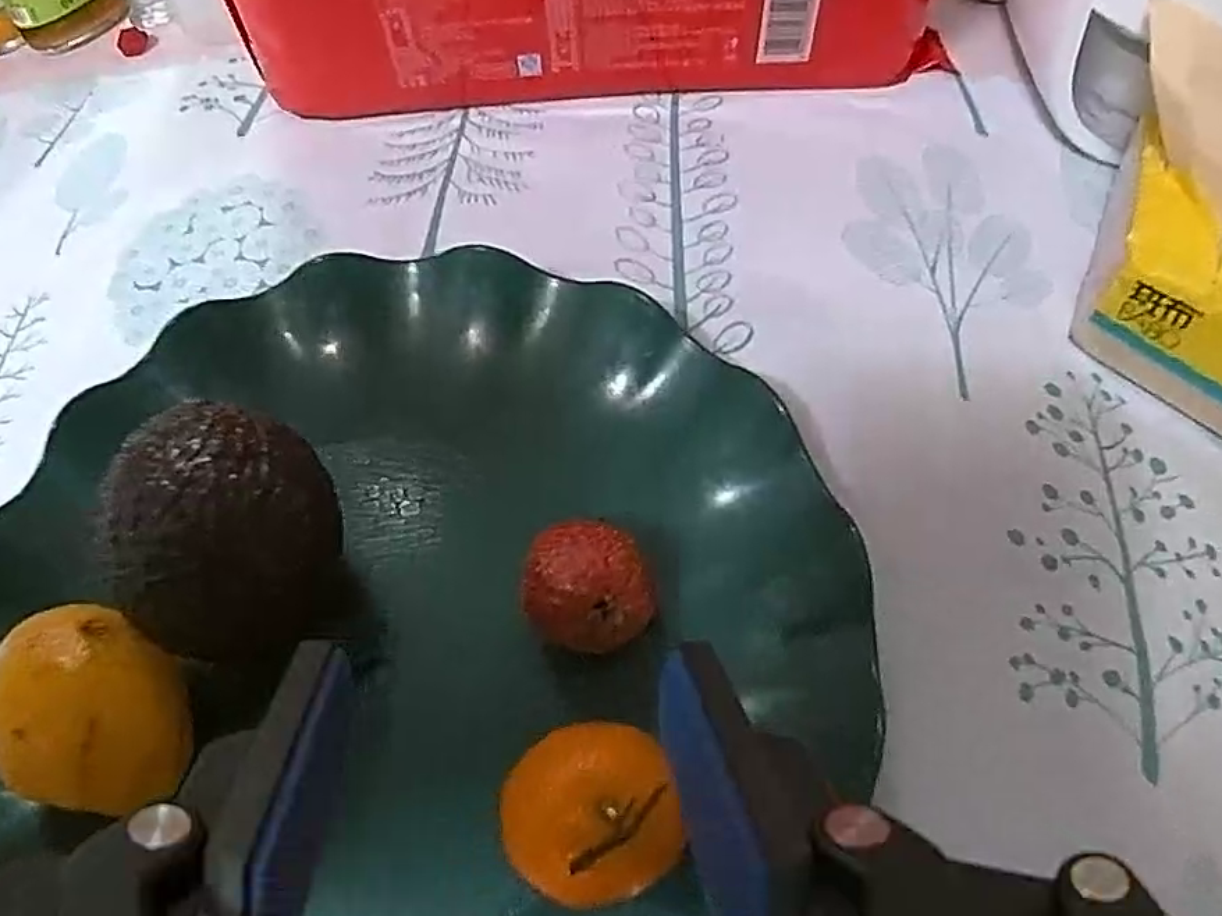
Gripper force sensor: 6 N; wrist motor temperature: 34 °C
I'd like to know the distance between the dark avocado near <220, 529> and the small mandarin near <593, 815>. Reply in plain English.
Estimated: 9.7 centimeters.

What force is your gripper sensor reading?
My gripper force sensor is reading 6 N.

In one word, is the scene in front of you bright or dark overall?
Bright

depth of the dark avocado near <220, 529>
Reply in plain English.
It's roughly 17.5 centimeters from the lens.

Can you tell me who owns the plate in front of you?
No, I can't tell who owns the plate from this photo.

What depth would a depth sensor at the camera report for the red lychee near <589, 585>? Reply in plain English.
Looks like 18.6 centimeters.

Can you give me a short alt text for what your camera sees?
A gripper reaches over a wavy-edged green plate of assorted fruit on a table covered with a tree-patterned cloth.

